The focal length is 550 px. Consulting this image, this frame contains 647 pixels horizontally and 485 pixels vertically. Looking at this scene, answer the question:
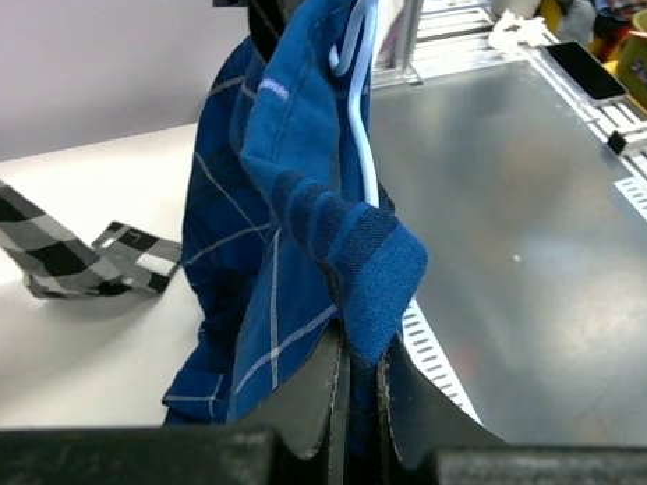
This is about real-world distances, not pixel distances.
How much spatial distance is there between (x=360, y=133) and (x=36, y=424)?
46.9 cm

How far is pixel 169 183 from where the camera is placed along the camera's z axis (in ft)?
2.27

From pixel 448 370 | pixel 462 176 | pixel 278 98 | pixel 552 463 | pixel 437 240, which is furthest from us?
pixel 462 176

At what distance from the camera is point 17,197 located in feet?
1.36

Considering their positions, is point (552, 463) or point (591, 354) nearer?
point (552, 463)

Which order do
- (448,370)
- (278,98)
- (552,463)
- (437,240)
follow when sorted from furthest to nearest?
(437,240), (448,370), (278,98), (552,463)

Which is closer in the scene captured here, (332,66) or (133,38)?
(332,66)

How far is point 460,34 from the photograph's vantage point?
3.055 ft

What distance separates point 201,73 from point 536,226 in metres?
0.49

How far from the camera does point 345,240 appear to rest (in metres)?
0.12

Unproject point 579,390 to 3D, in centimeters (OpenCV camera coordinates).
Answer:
(26.3, 15.2, 53.6)

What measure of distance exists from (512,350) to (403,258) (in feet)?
1.61

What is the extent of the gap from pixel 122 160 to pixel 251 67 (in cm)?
48.6

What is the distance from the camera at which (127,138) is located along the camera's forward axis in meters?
0.74

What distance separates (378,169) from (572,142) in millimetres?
297

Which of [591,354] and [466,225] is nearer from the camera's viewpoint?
[591,354]

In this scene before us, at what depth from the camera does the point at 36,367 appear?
1.754 feet

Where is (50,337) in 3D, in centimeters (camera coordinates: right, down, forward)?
(-27.2, 9.6, 55.4)

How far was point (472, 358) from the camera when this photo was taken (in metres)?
0.56

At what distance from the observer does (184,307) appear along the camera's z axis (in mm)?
582

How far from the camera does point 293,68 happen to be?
16.8 cm

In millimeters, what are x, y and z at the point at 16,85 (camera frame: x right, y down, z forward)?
(-369, -188, 681)

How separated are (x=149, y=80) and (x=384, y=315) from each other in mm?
706
